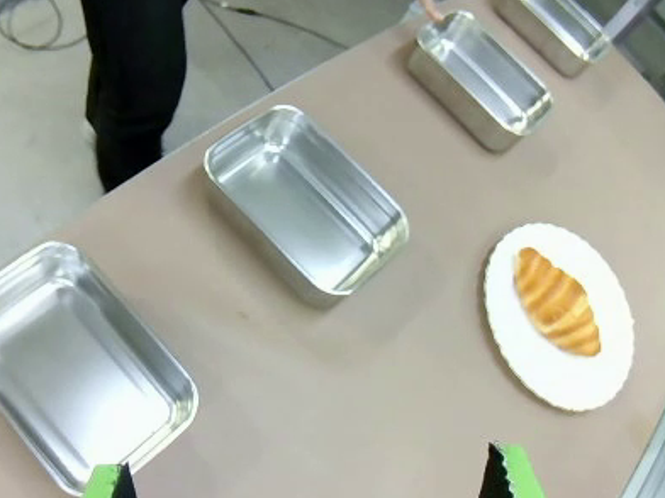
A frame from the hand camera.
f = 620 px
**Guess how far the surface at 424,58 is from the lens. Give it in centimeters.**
Depth: 72.3 centimeters.

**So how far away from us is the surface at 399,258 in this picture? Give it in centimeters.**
It's roughly 63.8 centimeters from the lens.

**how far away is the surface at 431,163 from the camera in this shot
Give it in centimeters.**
I'd estimate 71.1 centimeters.

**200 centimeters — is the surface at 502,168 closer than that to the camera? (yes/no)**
Yes.

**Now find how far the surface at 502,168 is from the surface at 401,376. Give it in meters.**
It's about 0.319 meters.

